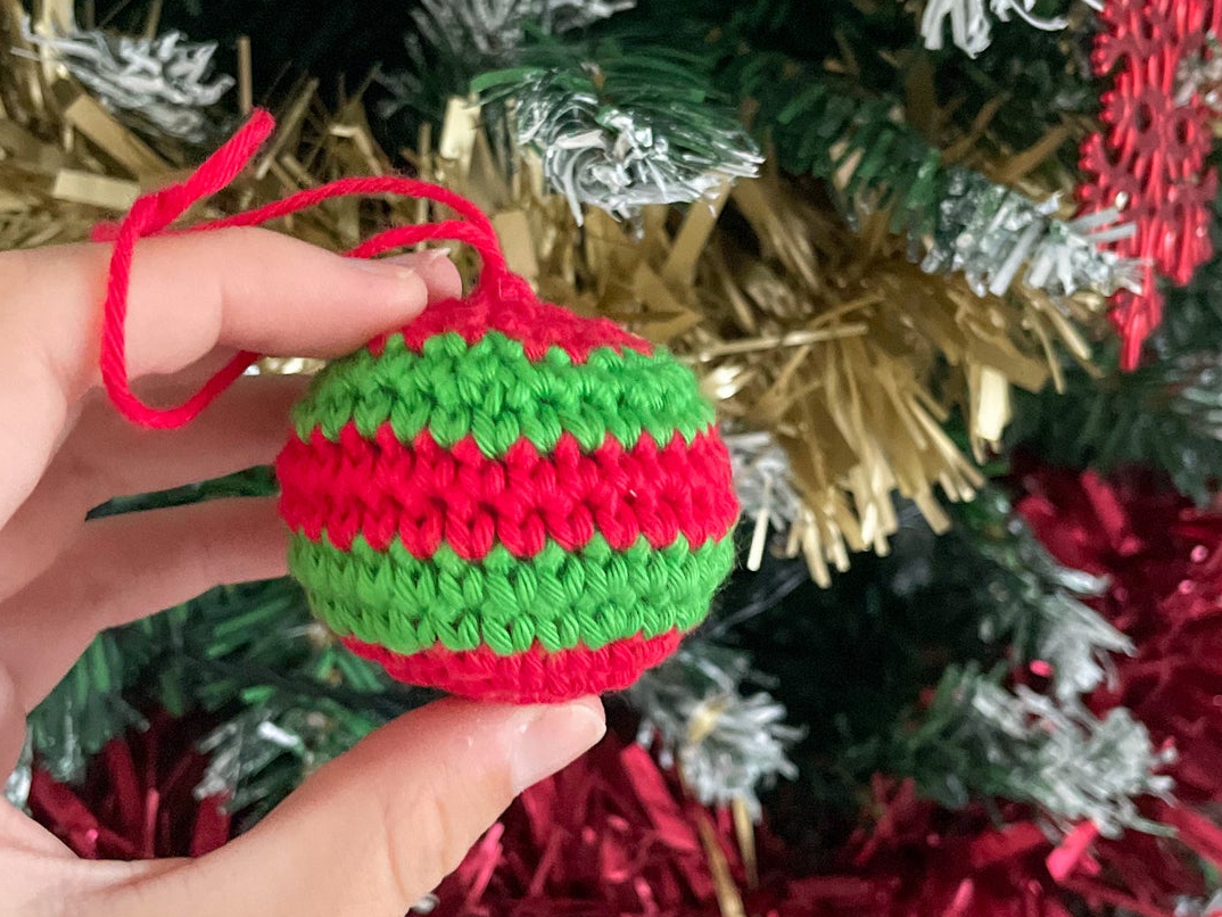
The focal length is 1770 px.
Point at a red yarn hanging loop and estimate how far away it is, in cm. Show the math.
Pixel: (221, 179)
Endpoints: (106, 307), (447, 189)
Size in pixels = sqrt((447 - 106)^2 + (307 - 189)^2) = 361 px
Physical size: about 4.8 cm
Distance = focal length * physical size / size in pixels = 1770 * 4.8 / 361 = 23.5 cm
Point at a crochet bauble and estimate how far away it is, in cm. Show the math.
Pixel: (476, 467)
Endpoints: (135, 205), (693, 624)
Size in pixels = sqrt((693 - 135)^2 + (624 - 205)^2) = 698 px
Physical size: about 9.0 cm
Distance = focal length * physical size / size in pixels = 1770 * 9.0 / 698 = 22.8 cm
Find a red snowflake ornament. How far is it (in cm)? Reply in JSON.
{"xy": [1158, 109], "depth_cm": 29.8}
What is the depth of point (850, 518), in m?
0.32
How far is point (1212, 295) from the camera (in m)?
0.40
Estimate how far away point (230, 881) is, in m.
0.23
